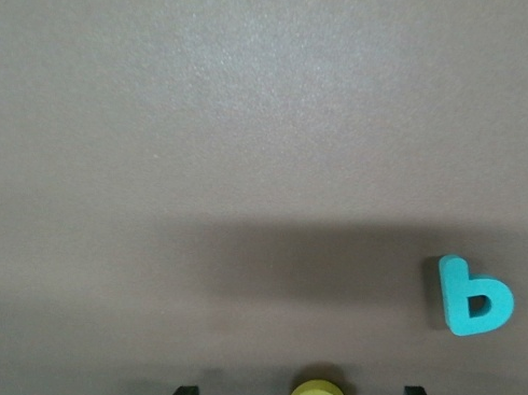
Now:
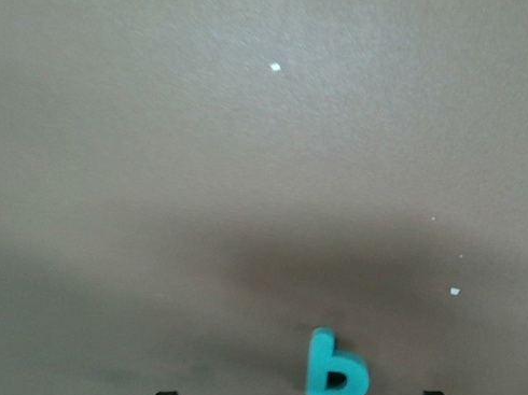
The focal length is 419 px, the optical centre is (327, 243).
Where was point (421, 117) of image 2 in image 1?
[501, 1]
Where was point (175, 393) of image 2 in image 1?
on the gripper
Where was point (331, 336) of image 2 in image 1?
[462, 259]
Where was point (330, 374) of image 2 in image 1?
[470, 299]
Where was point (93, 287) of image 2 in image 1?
[203, 277]
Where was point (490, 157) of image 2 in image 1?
out of view
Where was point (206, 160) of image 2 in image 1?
[288, 111]
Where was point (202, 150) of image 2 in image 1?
[281, 101]
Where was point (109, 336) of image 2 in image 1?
[231, 324]
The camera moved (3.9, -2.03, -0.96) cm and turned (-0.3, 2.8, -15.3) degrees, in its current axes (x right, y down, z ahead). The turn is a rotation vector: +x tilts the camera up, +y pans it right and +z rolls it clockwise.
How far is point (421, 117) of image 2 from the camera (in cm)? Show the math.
In image 1: (501, 1)
Lens distortion: small
With the camera's turn undone = (501, 1) rotated by (0.3, -2.8, 15.3) degrees = (534, 54)
Shift in x = 534 - 421 = 113 px
Pixels from centre = 534 - 327 = 207 px
Depth = (focal length · move right - pixels from centre · move ahead) / shift = (419 · 3.9 - 207 · (-0.96)) / 113 = (1634.1 - (-198.72)) / 113 = 1832.82 / 113 = 16.2 cm
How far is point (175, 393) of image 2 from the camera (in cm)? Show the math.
In image 1: it moves with the camera, so can't triangulate
Depth ≈ 14.7 cm
